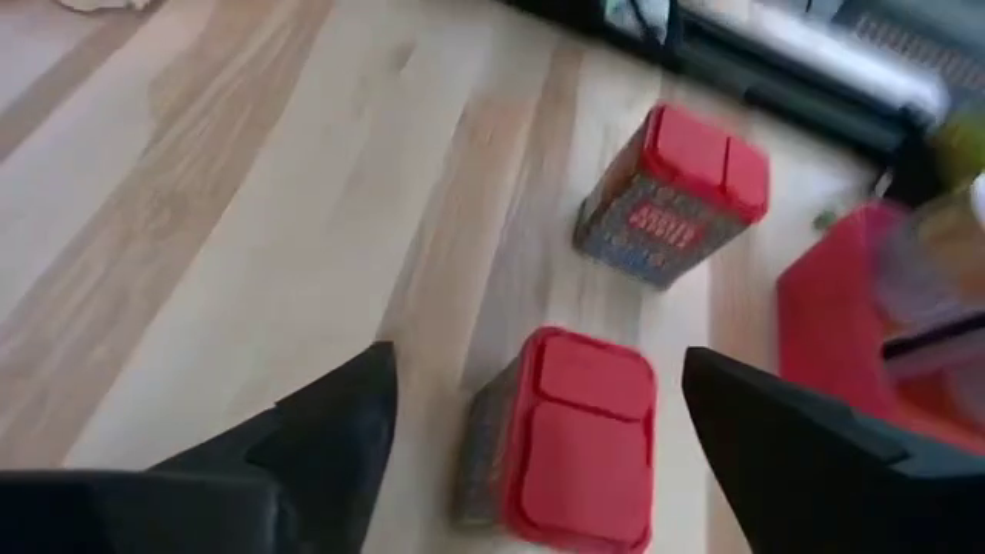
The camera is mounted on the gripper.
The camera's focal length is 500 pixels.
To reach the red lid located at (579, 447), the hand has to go right.
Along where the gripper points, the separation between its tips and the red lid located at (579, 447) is 29 millimetres.
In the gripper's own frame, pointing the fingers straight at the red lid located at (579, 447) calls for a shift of 14 millimetres right and 45 millimetres down.
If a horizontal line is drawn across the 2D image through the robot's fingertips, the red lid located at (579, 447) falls below it.
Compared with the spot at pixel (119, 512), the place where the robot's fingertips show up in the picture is higher.
